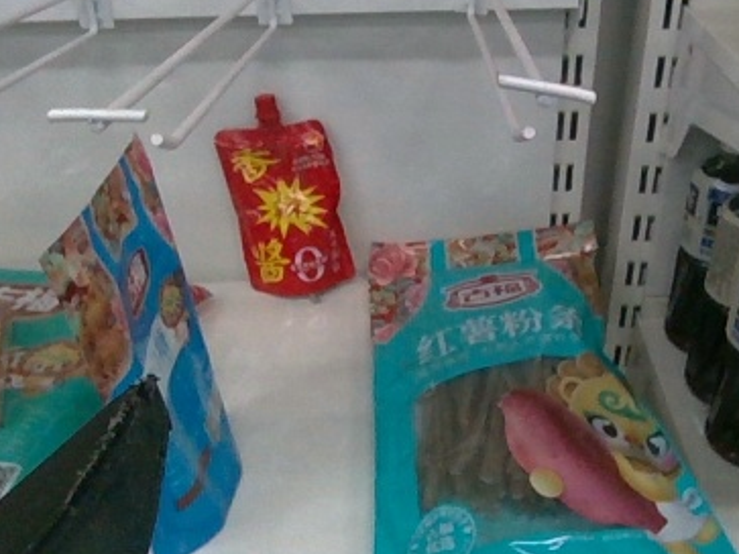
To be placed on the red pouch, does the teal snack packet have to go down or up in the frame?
Up

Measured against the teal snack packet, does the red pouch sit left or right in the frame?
Left

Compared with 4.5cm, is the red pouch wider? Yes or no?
Yes

